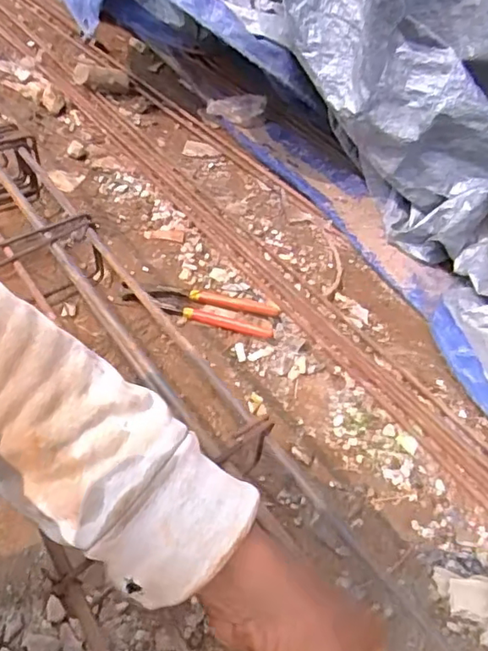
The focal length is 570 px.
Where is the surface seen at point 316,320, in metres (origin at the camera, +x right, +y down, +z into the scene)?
(0.099, -0.008, 0.799)

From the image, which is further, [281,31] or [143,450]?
[281,31]

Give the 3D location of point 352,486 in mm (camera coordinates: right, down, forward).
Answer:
(117, 175, 641)

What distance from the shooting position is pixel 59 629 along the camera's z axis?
511 mm

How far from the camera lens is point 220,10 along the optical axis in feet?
2.593

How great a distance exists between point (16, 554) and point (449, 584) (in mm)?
415

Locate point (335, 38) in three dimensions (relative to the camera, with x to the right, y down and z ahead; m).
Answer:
(0.123, -0.389, 0.775)

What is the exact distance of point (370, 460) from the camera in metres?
0.666

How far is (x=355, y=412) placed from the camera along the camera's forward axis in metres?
0.711

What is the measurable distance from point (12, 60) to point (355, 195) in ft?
2.705

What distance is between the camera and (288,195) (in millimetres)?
1004

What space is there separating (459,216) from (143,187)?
1.677 ft

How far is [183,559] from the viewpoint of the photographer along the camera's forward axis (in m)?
0.278

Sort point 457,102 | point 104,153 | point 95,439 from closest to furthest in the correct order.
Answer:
point 95,439, point 457,102, point 104,153

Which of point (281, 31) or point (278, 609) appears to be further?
point (281, 31)

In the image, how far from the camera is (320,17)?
766 millimetres

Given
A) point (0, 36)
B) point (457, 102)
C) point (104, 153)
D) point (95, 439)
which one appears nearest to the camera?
point (95, 439)

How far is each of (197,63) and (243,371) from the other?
0.909m

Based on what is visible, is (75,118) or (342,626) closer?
(342,626)

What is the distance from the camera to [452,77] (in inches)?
29.66

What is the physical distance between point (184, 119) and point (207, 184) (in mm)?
246

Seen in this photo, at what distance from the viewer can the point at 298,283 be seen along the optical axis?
0.847 meters

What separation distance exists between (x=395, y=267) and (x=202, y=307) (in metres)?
0.311
